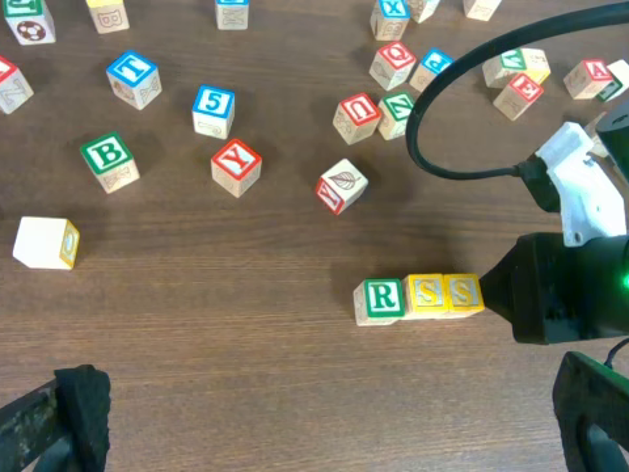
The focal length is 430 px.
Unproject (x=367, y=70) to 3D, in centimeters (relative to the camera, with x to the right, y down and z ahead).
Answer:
(5.6, -17.6, 45.1)

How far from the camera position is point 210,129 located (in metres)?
0.377

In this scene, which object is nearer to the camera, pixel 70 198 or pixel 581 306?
pixel 581 306

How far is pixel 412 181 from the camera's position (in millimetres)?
406

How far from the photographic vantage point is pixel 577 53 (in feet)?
1.722

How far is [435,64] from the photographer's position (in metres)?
0.429

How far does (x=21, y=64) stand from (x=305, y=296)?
12.94 inches

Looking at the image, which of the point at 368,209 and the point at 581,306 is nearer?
the point at 581,306

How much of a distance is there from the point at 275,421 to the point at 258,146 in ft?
0.766

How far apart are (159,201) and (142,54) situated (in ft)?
0.523

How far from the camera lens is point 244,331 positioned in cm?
32.7

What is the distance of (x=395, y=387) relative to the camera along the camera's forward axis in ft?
1.082

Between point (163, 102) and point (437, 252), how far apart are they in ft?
0.933

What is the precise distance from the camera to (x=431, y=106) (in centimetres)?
44.7

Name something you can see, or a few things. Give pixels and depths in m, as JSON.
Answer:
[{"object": "leaf-face cube", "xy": [342, 186], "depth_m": 0.354}, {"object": "pale yellow cube", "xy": [45, 243], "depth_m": 0.295}]

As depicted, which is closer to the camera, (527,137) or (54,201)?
(54,201)

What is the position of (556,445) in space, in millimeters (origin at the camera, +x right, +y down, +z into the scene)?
(193, 167, 334)

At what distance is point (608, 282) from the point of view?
230 millimetres
